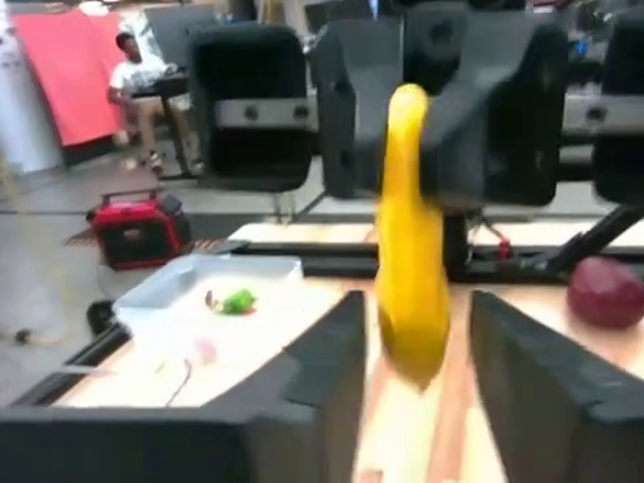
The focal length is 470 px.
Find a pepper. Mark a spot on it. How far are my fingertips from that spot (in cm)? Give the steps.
Where the fingertips would meet: at (420, 310), depth ≈ 11.0 cm
Pepper: at (408, 240), depth ≈ 9.9 cm
Forward = object depth − fingertip depth = 9.9 − 11.0 = -1.1 cm
Right of the fingertips ≈ -0.4 cm
Down from the fingertips ≈ -1.7 cm
Total distance = √(forward² + right² + down²) = √((-1.1)² + (-0.4)² + (-1.7)²) = 2.1 cm
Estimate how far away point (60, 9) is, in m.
4.878
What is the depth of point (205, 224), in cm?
340.5
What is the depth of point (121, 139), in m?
5.321
